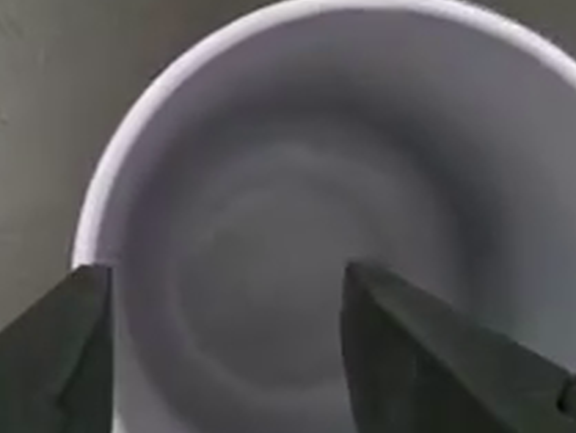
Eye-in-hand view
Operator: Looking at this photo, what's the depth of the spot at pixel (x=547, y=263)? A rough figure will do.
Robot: Depth: 16 centimeters.
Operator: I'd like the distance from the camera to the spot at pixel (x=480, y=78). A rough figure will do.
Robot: I'd say 15 centimeters.
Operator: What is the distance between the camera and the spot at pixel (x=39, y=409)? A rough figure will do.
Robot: 7 centimeters from the camera.
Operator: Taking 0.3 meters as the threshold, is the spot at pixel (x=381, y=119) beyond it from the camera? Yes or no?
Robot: no
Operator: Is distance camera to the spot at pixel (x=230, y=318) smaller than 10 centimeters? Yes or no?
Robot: no
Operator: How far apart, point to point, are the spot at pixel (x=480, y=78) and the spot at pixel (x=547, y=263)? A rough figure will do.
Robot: Close to 4 centimeters.
